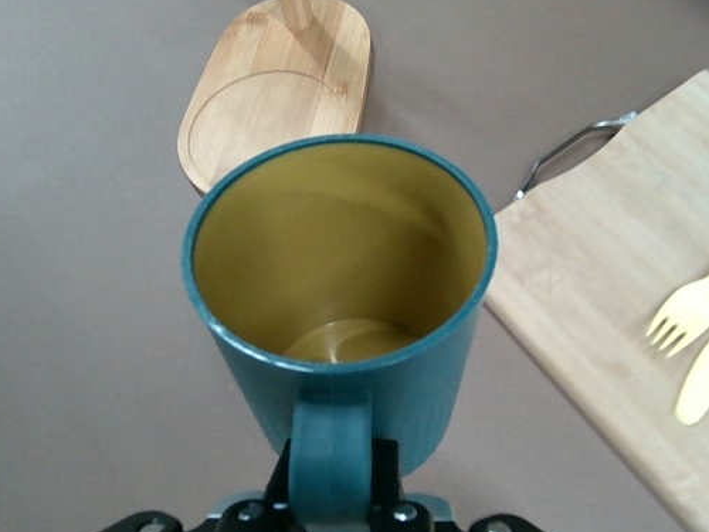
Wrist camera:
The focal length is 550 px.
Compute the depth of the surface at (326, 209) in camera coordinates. 18.0 cm.
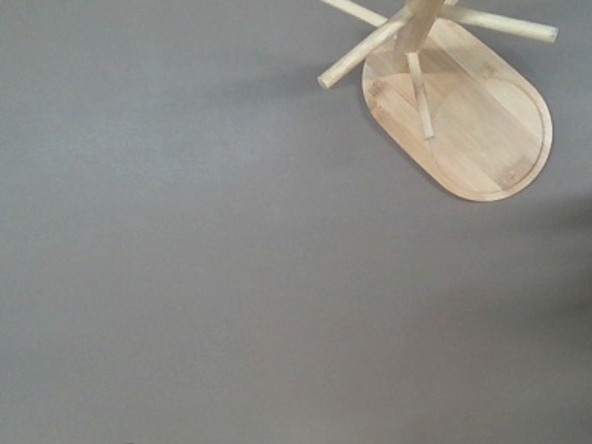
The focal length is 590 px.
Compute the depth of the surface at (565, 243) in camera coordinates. 62.0 cm.
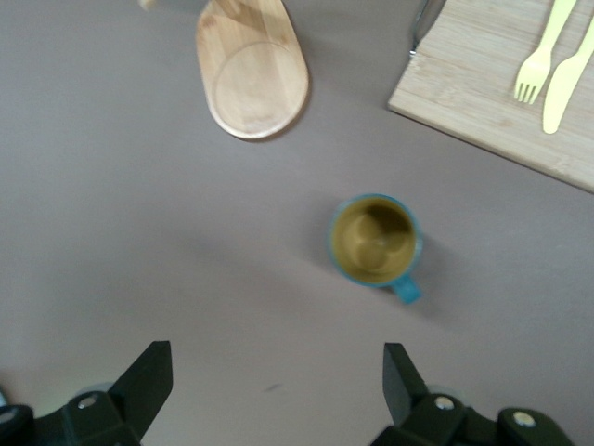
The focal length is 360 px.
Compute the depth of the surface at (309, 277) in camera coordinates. 43.2 cm.
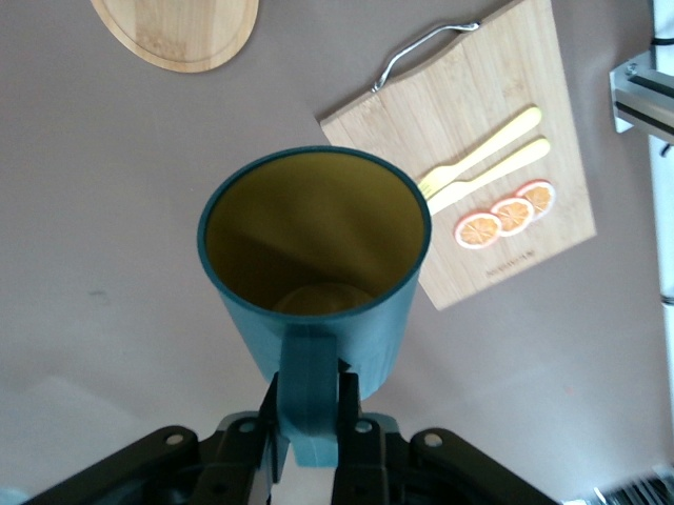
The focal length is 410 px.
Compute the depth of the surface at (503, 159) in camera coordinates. 46.0 cm.
